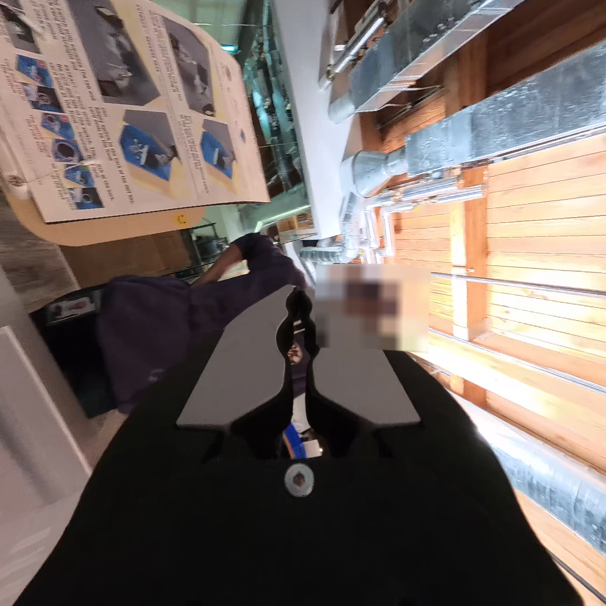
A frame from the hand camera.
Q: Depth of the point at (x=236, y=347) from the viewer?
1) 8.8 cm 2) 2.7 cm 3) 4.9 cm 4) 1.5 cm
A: 1) 8.8 cm
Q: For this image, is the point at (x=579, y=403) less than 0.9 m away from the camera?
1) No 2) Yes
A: 1) No
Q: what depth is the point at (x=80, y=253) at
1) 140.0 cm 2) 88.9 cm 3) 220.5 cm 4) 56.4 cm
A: 3) 220.5 cm
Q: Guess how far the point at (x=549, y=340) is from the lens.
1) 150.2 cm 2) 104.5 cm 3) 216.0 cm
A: 3) 216.0 cm
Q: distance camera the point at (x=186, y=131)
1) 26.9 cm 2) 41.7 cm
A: 2) 41.7 cm
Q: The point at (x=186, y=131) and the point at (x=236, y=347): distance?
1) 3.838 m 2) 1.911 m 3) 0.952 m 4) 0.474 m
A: 4) 0.474 m
